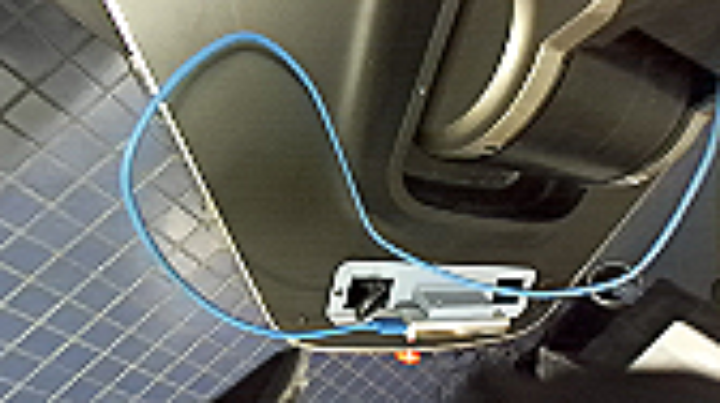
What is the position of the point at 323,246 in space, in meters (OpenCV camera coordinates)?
(-0.023, 0.026, 0.286)

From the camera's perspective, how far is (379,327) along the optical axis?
0.970ft

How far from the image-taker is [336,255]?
0.293 metres

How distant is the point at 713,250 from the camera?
1321 mm

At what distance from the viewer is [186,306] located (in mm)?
649

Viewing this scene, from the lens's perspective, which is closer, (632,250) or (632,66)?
(632,66)

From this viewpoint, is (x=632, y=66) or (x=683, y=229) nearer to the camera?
(x=632, y=66)

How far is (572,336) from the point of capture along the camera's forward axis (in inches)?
47.10

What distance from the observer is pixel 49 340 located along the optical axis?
22.99 inches

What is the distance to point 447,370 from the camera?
1.023 metres

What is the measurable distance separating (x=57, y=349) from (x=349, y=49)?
2.158 ft

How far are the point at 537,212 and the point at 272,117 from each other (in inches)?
10.03

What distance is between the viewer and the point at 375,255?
1.006 feet

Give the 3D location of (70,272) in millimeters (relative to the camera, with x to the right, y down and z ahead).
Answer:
(-411, 89, 555)

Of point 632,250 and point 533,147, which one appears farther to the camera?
point 632,250

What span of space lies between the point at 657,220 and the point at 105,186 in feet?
4.482

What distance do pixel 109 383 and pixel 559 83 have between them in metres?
0.785

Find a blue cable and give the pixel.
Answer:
[169, 87]
